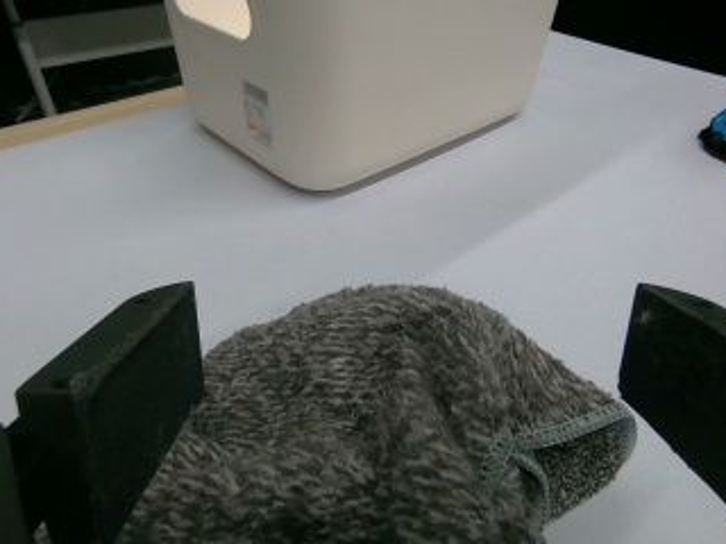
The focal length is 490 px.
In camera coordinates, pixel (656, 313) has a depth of 0.088 m.
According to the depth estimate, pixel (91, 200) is 0.303 m from the camera.
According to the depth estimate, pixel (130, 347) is 0.070 m from the camera.
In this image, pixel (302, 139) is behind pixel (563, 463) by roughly 0.119 m.
